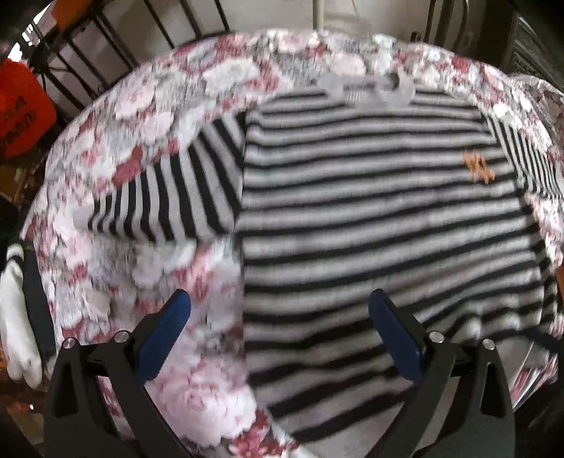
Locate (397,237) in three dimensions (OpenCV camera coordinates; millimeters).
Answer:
(115, 5, 189)

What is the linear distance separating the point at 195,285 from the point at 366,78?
370 mm

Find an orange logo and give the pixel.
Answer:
(478, 171)

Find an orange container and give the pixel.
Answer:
[21,113]

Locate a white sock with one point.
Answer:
(14, 317)

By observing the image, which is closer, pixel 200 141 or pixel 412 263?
pixel 412 263

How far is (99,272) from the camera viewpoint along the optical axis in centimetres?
22.3

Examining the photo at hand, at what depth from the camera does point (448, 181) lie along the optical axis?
19.6 cm

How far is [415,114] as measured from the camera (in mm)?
228

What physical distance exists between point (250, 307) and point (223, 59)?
1.331ft

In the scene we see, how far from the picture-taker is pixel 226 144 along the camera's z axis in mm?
235

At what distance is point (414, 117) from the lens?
22.6 centimetres

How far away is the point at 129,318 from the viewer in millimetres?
202

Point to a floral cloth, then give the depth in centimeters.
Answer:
[148,268], 22.0 centimeters

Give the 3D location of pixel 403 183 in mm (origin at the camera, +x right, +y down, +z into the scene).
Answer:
(136, -54, 205)

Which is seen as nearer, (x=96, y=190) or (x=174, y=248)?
(x=174, y=248)

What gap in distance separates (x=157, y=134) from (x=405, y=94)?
0.39 m

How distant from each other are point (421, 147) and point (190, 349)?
352 mm

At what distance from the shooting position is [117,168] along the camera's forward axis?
268 mm

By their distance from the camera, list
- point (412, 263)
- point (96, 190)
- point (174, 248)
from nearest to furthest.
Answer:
point (412, 263) → point (174, 248) → point (96, 190)

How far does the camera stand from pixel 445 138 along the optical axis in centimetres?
21.1
